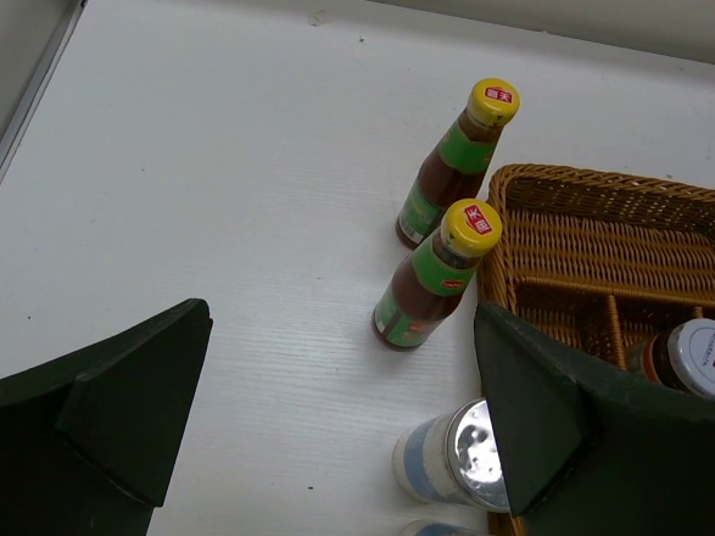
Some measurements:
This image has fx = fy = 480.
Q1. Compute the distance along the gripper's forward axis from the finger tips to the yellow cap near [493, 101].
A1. Approximately 7.7 inches.

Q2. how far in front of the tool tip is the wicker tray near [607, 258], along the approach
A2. Looks like 9.1 inches.

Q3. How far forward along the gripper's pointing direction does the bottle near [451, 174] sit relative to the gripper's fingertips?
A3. Something like 8.0 inches.

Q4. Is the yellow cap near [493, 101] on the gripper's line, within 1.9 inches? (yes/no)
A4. no

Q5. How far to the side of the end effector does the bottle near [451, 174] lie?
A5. Estimate: 3.0 inches to the right.

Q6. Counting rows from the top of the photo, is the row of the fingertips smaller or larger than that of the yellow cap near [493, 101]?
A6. The row number is larger for the fingertips.

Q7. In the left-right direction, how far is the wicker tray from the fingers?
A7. About 10.3 inches to the right, I think.

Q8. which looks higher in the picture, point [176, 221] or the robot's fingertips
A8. Point [176, 221] is higher in the picture.

